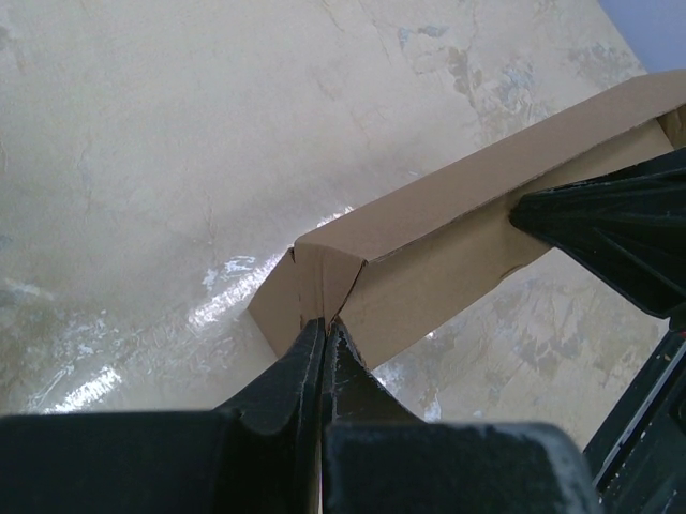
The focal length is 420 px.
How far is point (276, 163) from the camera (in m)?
0.37
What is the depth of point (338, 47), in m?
0.42
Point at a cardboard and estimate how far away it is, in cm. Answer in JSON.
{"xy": [401, 262], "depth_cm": 18.4}
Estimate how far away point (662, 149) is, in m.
0.26
